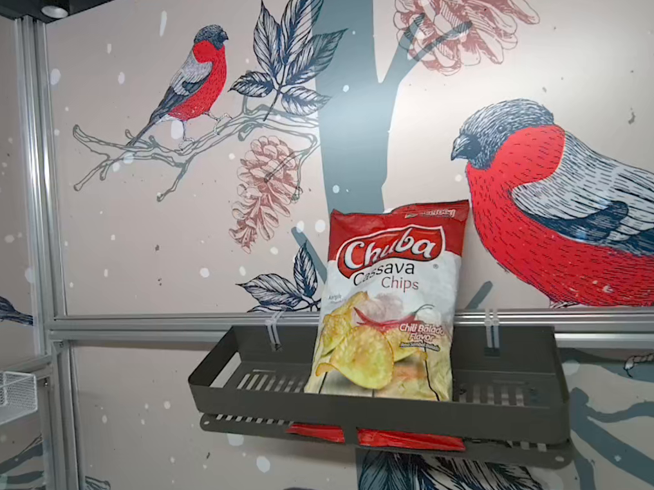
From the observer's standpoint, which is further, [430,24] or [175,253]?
[175,253]

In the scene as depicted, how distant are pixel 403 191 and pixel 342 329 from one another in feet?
0.668

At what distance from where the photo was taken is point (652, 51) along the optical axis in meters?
0.482

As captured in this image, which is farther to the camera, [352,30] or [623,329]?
[352,30]

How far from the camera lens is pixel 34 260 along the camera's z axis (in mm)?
764

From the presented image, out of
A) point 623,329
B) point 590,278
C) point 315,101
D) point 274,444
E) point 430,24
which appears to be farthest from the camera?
point 274,444

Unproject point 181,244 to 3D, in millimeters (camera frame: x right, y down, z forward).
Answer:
(-242, -2, 709)

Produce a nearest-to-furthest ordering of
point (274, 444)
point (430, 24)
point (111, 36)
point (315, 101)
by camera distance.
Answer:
1. point (430, 24)
2. point (315, 101)
3. point (274, 444)
4. point (111, 36)

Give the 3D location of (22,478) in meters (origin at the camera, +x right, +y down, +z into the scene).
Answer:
(-0.529, 0.376, 0.739)

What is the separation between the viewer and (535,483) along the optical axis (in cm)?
56.1

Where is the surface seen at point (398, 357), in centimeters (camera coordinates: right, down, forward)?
(7.3, 10.7, 45.3)

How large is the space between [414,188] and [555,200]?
166mm

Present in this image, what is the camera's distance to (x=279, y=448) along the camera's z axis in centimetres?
67.7

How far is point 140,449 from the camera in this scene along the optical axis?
29.96 inches

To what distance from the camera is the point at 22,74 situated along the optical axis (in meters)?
0.749

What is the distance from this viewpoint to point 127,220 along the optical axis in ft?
2.426

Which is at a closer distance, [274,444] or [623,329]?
[623,329]

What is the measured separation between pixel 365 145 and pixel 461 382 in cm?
30.8

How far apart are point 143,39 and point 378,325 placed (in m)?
0.587

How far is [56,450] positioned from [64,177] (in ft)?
1.532

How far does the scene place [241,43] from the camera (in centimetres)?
64.8

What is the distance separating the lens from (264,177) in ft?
2.150

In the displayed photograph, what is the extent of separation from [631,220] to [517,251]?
12.0 centimetres
